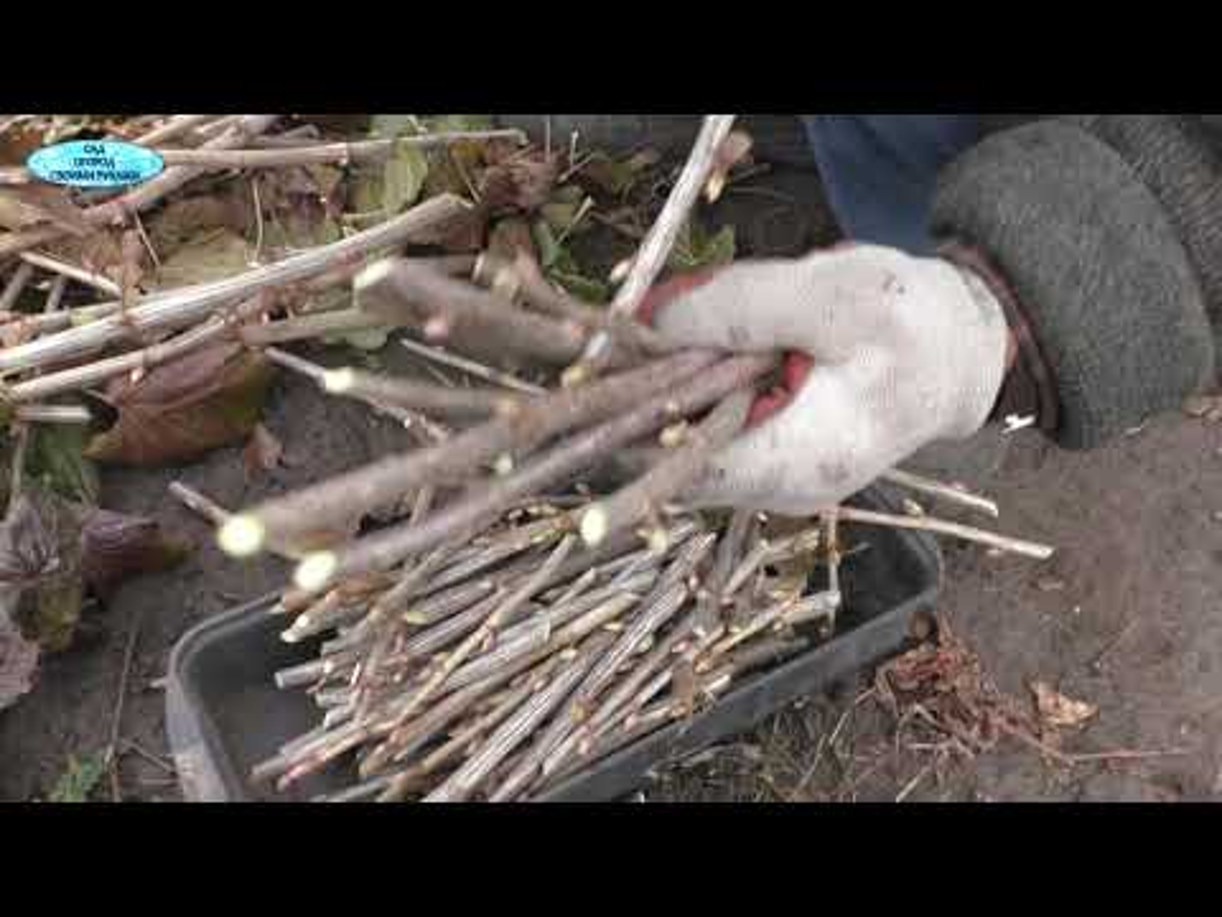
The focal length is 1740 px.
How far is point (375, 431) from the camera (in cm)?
91.2
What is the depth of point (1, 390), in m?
0.847
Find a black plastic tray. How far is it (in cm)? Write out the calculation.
Position in the image: (266, 714)
Opposite edges: (174, 729), (930, 607)
Apparent size = √((930 − 174)² + (729 − 607)²) = 766 px
Actual size ≈ 34.1 cm
Depth = focal length × actual size / apparent size = 1740 × 34.1 / 766 = 77.5 cm
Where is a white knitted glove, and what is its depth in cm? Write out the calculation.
Position in the image: (859, 375)
Opposite edges: (688, 495), (1004, 317)
Apparent size = √((1004 − 688)² + (495 − 317)²) = 363 px
Actual size ≈ 13.4 cm
Depth = focal length × actual size / apparent size = 1740 × 13.4 / 363 = 64.2 cm
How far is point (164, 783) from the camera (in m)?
0.829
